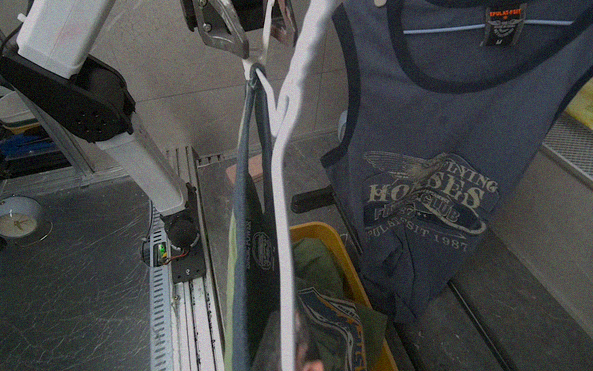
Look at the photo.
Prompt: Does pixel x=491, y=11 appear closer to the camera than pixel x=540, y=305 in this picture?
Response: yes

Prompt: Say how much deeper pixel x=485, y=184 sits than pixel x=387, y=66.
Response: 0.09 m

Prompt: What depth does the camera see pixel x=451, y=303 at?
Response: 0.59 m

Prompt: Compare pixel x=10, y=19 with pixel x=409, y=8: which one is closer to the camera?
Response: pixel x=409, y=8

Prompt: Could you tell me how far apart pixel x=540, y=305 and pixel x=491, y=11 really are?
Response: 0.61 m

